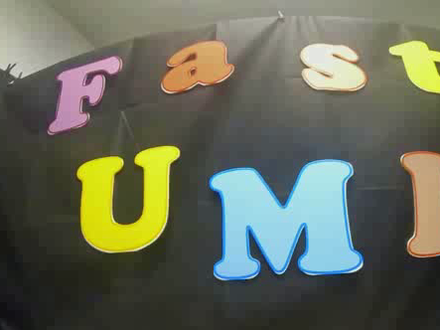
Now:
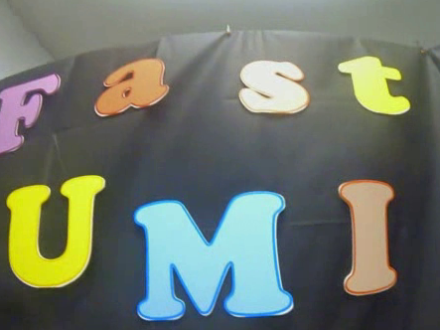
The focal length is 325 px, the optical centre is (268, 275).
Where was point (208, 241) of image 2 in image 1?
[282, 204]
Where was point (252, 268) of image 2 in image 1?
[325, 229]
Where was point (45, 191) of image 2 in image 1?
[118, 162]
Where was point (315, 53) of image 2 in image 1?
[366, 37]
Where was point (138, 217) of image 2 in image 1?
[214, 183]
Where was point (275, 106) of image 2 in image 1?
[336, 84]
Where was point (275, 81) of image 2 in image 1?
[333, 61]
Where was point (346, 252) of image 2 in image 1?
[408, 217]
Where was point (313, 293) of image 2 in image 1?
[380, 254]
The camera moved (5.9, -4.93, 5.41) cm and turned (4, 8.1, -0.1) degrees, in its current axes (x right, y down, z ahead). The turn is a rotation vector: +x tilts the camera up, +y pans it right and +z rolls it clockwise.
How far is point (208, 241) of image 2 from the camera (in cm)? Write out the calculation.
Match in image 1: (282, 204)
Lens distortion: too large to triangulate
Estimated depth ≈ 71.2 cm
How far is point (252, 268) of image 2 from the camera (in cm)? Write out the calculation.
Match in image 1: (325, 229)
Lens distortion: too large to triangulate
Estimated depth ≈ 72.6 cm
